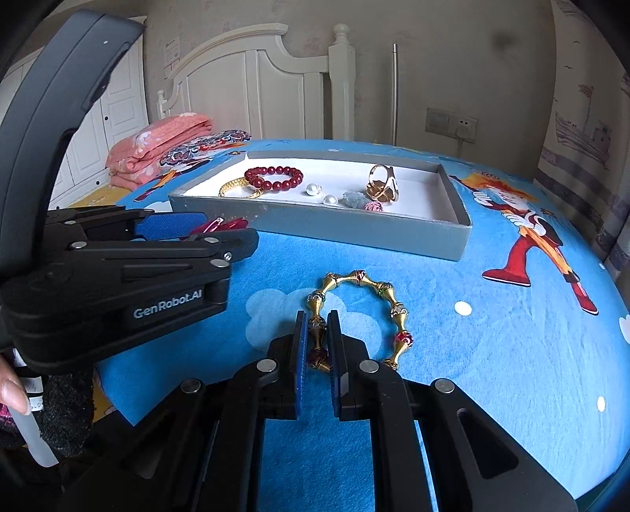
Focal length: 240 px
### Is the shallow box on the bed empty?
No, it has jewelry in it.

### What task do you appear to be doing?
Sorting jewelry into a box

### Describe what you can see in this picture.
Black grippers are working over a bed with a bright blue cartoon-print cover, where a gold-coloured bracelet lies in front of a shallow grey box holding a red beaded bracelet and other jewelry.

### What depth would a depth sensor at the camera report for the point at column 247, row 154, in centimetres? A rough figure will do.
35 cm

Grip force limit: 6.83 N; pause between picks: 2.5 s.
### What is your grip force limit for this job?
6.83 N

### How far back from the lens is the point at column 210, row 140, in centimetres? A rough figure will do.
74 cm

